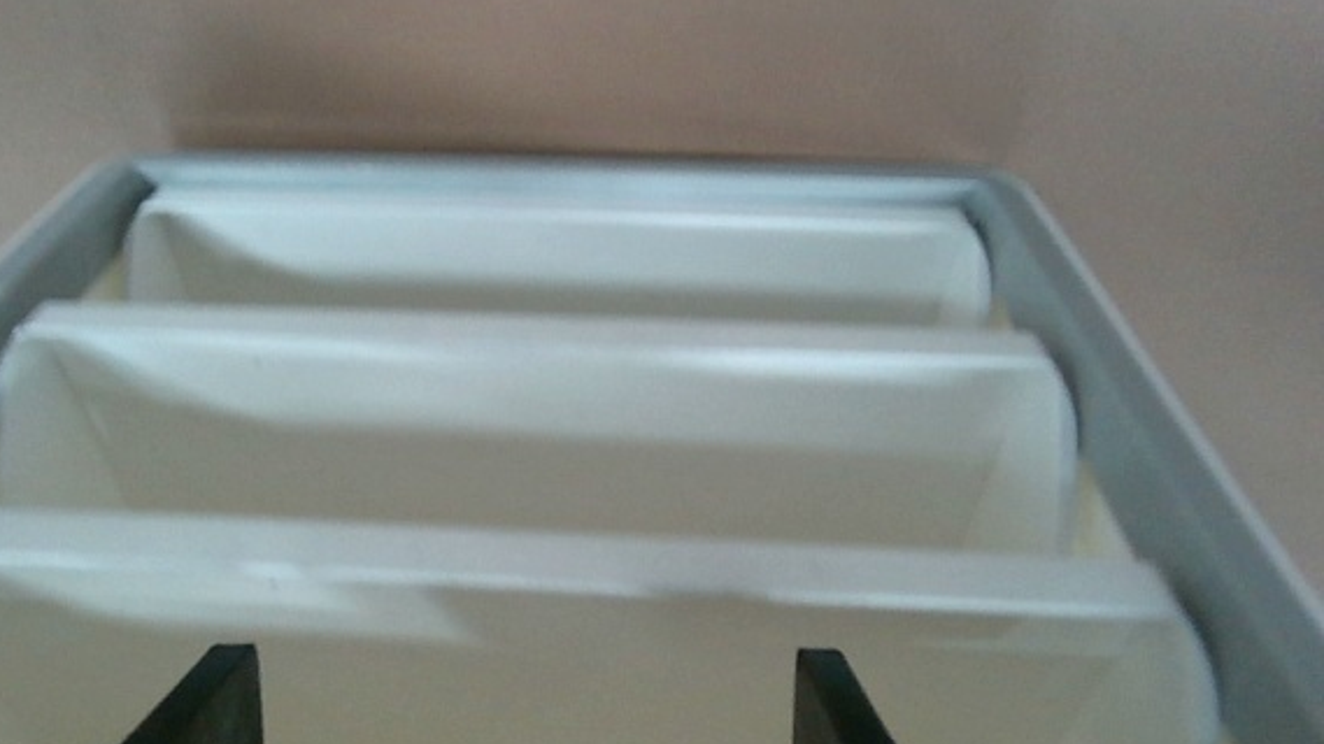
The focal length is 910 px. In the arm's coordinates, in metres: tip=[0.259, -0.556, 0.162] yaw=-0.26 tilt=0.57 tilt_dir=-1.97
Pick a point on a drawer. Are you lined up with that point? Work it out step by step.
Drawer: at (510, 570)
Going straight down, the gripper lands at: (540, 628)
Error right in the image: about -0.004 m
Error up in the image: about 0.019 m
Image right, in the arm's axes = (cos(yaw), sin(yaw)) = (cos(-0.26), sin(-0.26)) = (0.966, -0.257)
Image up, in the arm's axes = (-sin(yaw), cos(yaw)) = (0.257, 0.966)
Move = error right * image right + error up * image up = -0.004 * (0.966, -0.257) + 0.019 * (0.257, 0.966) = (0.001, 0.019) m
Target = tip + move = (0.259, -0.556) + (0.001, 0.019) = (0.260, -0.537) m
Length of the move = sqrt(0.001^2 + 0.019^2) = 0.019 m
Lined up (within 0.02 m)? 0.019 < 0.02, so yes
